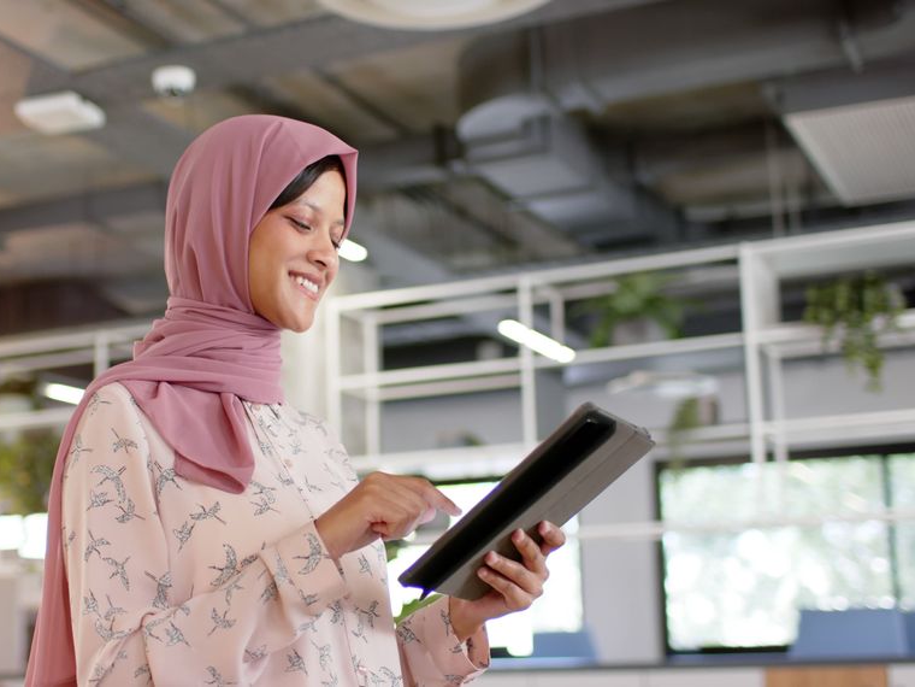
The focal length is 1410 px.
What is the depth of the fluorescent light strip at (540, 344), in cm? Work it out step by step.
Opposite edges: (498, 322), (573, 360)
Real span ≈ 40.1 cm
Apparent span = √((573 − 498)² + (360 − 322)²) = 84 px
Distance = focal length × real span ÷ apparent span = 1410 × 40.1 ÷ 84 = 673.1 cm
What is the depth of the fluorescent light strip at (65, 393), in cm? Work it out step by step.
Opposite edges: (40, 387), (82, 397)
Real span ≈ 24.6 cm
Apparent span = √((82 − 40)² + (397 − 387)²) = 43 px
Distance = focal length × real span ÷ apparent span = 1410 × 24.6 ÷ 43 = 806.7 cm
